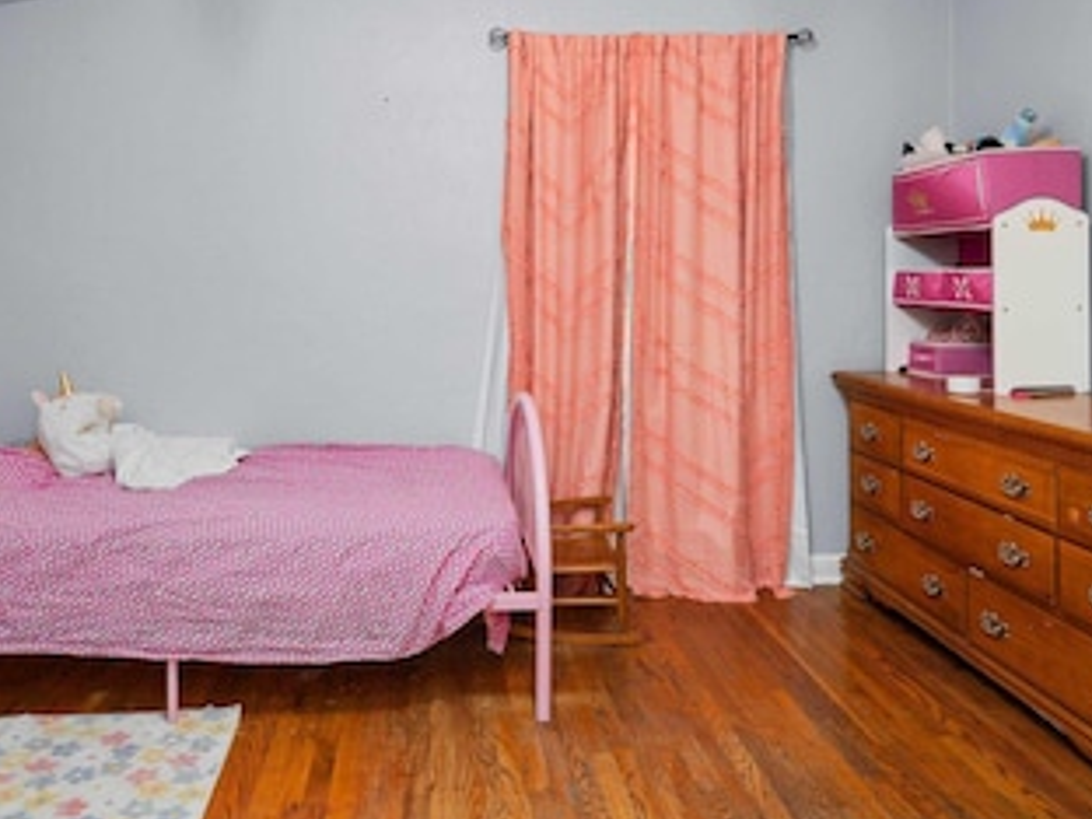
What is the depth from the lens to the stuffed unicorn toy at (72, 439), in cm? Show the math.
Edge pixels: (35, 421), (120, 421)
True size across the view: about 27.9 cm
Size in the image = 120 - 35 = 85 px
Focal length: about 960 px
Depth = focal length * true size / size in the image = 960 * 27.9 / 85 = 315.1 cm
